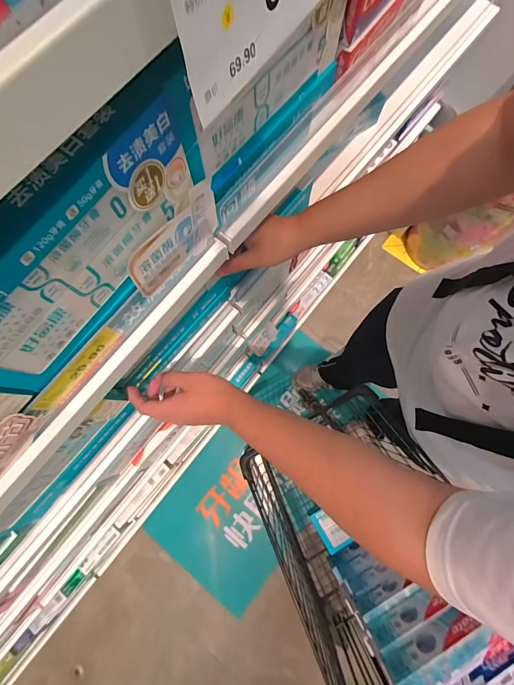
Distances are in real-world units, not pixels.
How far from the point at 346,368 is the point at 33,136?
3.911 ft

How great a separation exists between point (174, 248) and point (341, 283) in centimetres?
127.8

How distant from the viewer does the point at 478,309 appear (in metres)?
0.35

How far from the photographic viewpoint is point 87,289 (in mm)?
247

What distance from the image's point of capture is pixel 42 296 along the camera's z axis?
21.5 cm

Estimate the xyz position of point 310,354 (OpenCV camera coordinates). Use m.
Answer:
(0.237, 0.056, 1.432)

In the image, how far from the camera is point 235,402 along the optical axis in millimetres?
405

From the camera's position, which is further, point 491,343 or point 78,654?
point 78,654

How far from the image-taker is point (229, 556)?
136.6cm

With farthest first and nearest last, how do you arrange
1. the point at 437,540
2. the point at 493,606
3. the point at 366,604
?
the point at 366,604
the point at 437,540
the point at 493,606

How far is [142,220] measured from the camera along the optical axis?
0.25 meters

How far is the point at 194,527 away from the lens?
137.2 cm

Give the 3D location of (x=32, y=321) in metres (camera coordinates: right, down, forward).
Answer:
(-0.154, -0.015, 0.219)

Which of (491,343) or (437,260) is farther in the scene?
(437,260)

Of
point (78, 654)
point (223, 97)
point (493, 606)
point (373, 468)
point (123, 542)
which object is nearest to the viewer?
point (223, 97)

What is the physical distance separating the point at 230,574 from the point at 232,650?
233 mm

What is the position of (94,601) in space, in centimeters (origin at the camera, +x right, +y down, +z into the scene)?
(-63.4, 101.2, 124.9)

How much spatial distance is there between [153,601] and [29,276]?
1524mm

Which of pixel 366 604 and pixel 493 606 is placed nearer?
pixel 493 606

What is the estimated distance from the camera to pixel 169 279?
1.050 ft

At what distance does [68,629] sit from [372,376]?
1.50 metres

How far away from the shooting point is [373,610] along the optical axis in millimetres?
654

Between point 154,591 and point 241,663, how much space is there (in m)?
0.41
